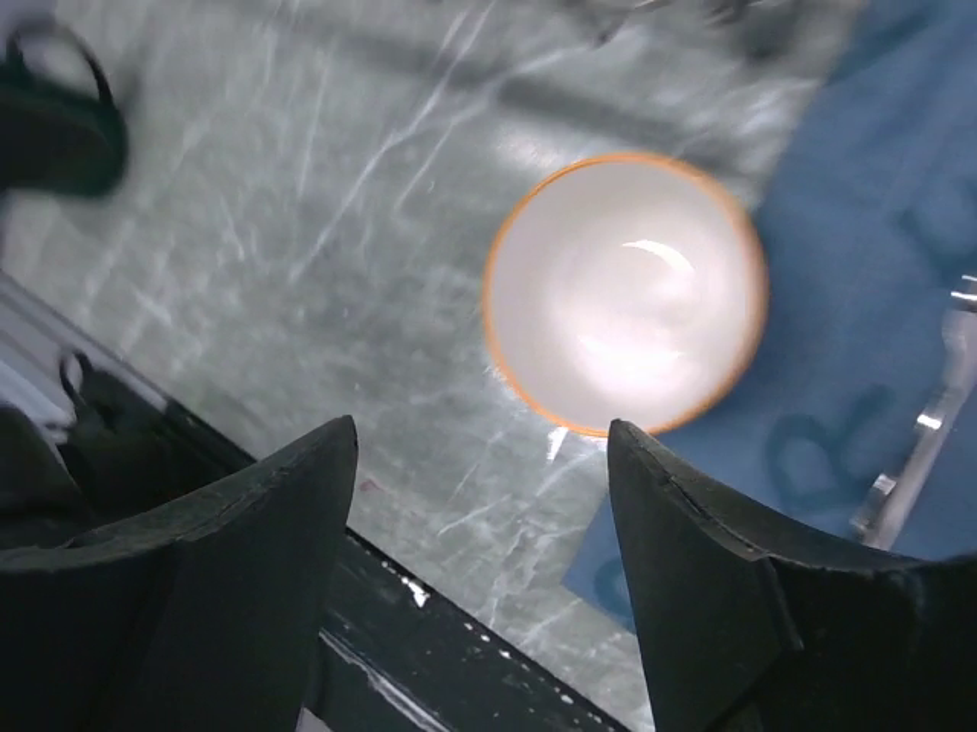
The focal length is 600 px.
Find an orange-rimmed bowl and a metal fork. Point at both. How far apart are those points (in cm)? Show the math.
Orange-rimmed bowl: at (626, 285), depth ≈ 27.4 cm
Metal fork: at (890, 502), depth ≈ 24.2 cm
Gap in the image plane ≈ 13.7 cm
Depth gap = 27.4 - 24.2 = 3.2 cm
Total distance = sqrt(gap in the image plane^2 + depth gap^2) = sqrt(13.7^2 + 3.2^2) = 14.1 cm
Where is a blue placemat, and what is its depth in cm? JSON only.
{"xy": [866, 217], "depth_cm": 24.2}
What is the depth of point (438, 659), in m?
0.340
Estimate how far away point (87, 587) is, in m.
0.055
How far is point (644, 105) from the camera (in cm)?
28.1
